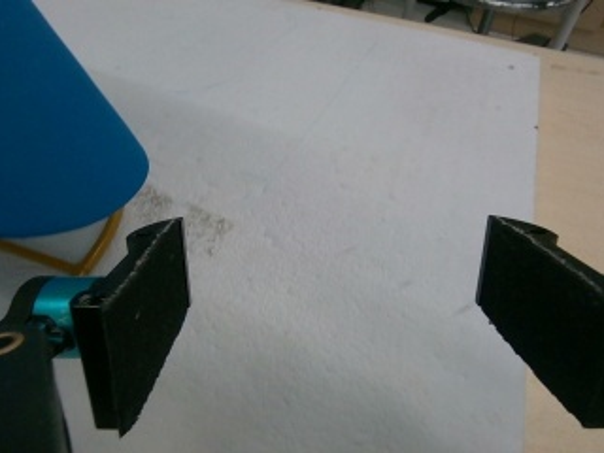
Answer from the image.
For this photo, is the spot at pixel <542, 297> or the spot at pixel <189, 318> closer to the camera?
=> the spot at pixel <542, 297>
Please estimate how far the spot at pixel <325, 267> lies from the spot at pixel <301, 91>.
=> 0.15 m
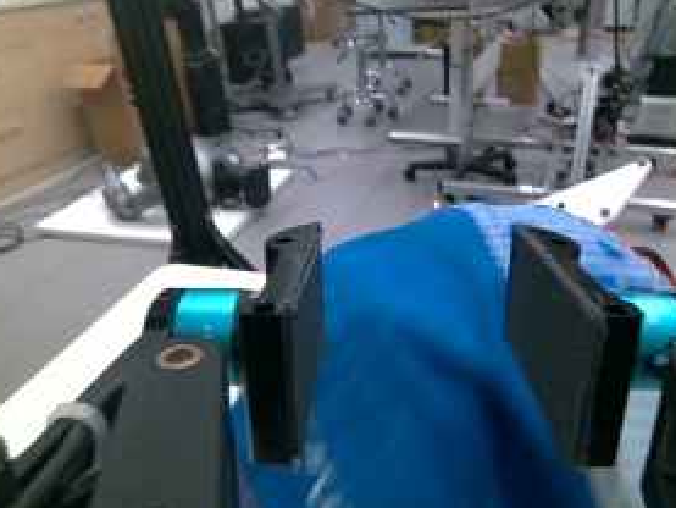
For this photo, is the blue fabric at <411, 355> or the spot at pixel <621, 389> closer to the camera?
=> the spot at pixel <621, 389>
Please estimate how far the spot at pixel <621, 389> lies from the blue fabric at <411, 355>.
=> 0.07 m
